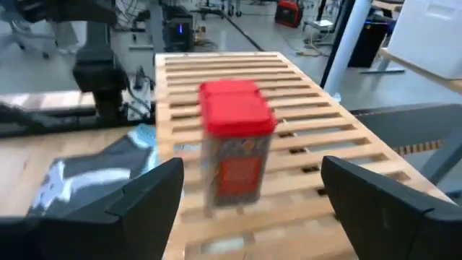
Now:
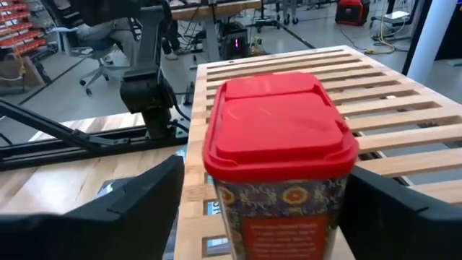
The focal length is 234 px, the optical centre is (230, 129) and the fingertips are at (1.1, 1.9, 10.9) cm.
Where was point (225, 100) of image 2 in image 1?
[207, 96]
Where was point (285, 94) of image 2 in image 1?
[240, 94]
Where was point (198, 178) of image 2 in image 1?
[168, 148]
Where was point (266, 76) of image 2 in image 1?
[228, 81]
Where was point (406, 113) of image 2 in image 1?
[311, 109]
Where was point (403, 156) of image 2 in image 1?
[306, 136]
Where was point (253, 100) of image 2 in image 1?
[223, 97]
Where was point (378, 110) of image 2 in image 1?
[295, 105]
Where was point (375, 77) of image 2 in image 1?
[296, 81]
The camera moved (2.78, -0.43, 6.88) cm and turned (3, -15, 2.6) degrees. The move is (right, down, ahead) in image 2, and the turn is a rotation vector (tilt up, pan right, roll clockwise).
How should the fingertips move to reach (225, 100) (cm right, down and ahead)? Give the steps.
In image 1: (207, 96)
Lens distortion: small
Corrected for the turn = (207, 96) rotated by (-3, 15, -2.6) degrees = (267, 108)
Shift in x = 267 − 225 = 42 px
Pixels from centre = 267 − 230 = 37 px
Depth = (focal length × move right − pixels from centre × move ahead) / shift = (234 × 2.78 − 37 × 6.88) / 42 = (650.52 − 254.56) / 42 = 395.96 / 42 = 9.4 cm
Right of the camera = (x − centre x) × depth / focal length = (225 − 230) × 9.4 / 234 = -0.2 cm
Down from the camera = (y − centre y) × depth / focal length = (100 − 129) × 9.4 / 234 = -1.2 cm
Offset = (right, down, depth) − fingertips = (-0.2, -1.2, 9.4) − (1.1, 1.9, 10.9) = (-1.3, -3.1, -1.5) cm
Between the fingers? no
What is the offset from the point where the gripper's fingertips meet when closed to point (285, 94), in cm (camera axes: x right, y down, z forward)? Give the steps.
In image 1: (240, 94)
Lens distortion: small
Corrected for the turn = (240, 94) rotated by (-3, 15, -2.6) degrees = (302, 103)
Shift in x = 302 − 285 = 17 px
Pixels from centre = 302 − 230 = 72 px
Depth = (focal length × move right − pixels from centre × move ahead) / shift = (234 × 2.78 − 72 × 6.88) / 17 = (650.52 − 495.36) / 17 = 155.16 / 17 = 9.1 cm
Right of the camera = (x − centre x) × depth / focal length = (285 − 230) × 9.1 / 234 = 2.1 cm
Down from the camera = (y − centre y) × depth / focal length = (94 − 129) × 9.1 / 234 = -1.4 cm
Offset = (right, down, depth) − fingertips = (2.1, -1.4, 9.1) − (1.1, 1.9, 10.9) = (1.0, -3.3, -1.8) cm
Between the fingers? no
